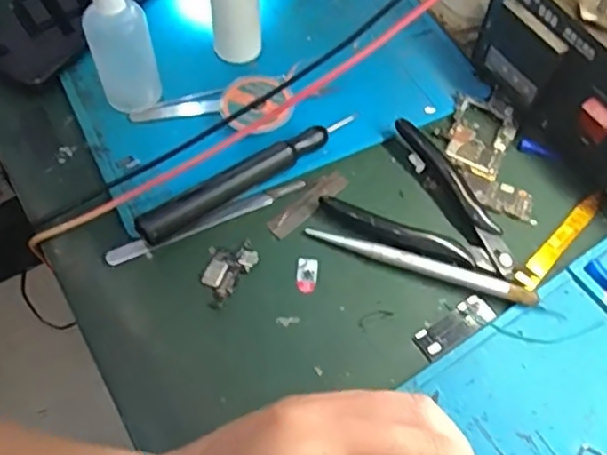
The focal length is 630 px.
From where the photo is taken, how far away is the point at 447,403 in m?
0.309

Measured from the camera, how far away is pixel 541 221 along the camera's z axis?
0.366 meters

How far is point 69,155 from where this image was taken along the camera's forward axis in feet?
1.267

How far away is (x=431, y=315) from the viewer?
1.097 feet

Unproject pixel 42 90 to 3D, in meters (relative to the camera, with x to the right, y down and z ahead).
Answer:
(-0.168, -0.088, 0.411)

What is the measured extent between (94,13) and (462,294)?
0.821 ft

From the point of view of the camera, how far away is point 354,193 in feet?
1.225

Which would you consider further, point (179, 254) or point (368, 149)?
point (368, 149)

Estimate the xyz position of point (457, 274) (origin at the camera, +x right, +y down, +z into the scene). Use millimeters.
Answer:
(83, 25, 343)

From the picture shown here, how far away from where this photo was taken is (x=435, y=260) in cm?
34.6

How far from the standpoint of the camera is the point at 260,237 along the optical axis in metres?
0.358

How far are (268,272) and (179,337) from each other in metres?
0.059

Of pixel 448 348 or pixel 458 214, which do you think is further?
pixel 458 214

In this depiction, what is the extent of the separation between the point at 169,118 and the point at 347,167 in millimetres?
115

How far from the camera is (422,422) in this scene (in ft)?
0.685

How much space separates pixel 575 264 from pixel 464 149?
3.71 inches

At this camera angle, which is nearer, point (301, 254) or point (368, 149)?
point (301, 254)

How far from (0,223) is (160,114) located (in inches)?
35.06

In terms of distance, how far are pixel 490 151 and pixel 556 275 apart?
0.088 m

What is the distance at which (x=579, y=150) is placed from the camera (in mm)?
364

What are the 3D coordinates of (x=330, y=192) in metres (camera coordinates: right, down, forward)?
(0.016, -0.021, 0.372)
